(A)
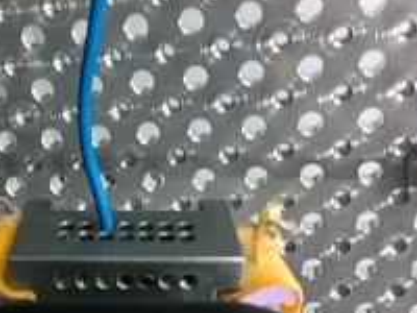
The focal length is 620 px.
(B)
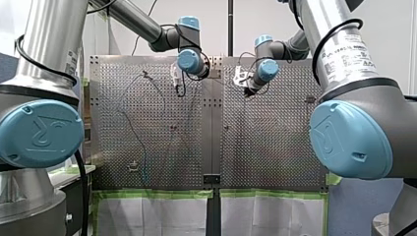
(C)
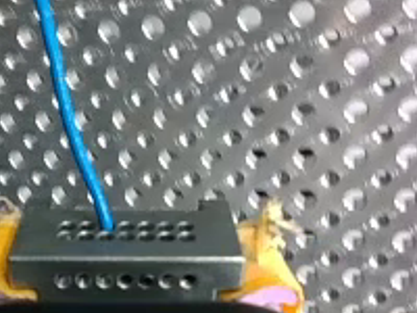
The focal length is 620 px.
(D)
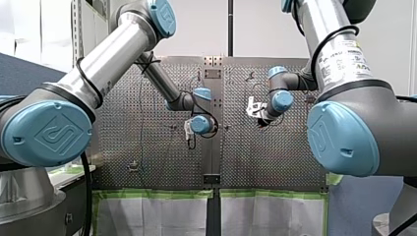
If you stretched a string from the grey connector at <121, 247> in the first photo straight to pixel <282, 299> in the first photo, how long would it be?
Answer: Approximately 3.1 centimetres.
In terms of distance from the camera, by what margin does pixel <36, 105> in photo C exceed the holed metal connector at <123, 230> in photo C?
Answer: Approximately 17.0 centimetres.
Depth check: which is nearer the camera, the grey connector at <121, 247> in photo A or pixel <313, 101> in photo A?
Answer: The grey connector at <121, 247> in photo A.
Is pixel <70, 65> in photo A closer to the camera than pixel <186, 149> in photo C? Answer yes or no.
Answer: Yes.
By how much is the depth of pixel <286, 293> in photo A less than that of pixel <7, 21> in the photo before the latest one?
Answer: 16.2 centimetres.
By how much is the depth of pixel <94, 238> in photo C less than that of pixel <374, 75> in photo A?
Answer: 11.1 centimetres.
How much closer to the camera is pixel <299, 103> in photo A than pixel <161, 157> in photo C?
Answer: 5.5 centimetres.
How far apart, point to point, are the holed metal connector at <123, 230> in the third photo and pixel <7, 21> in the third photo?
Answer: Approximately 19.0 centimetres.
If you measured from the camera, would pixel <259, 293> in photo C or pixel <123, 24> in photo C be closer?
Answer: Pixel <259, 293> in photo C.
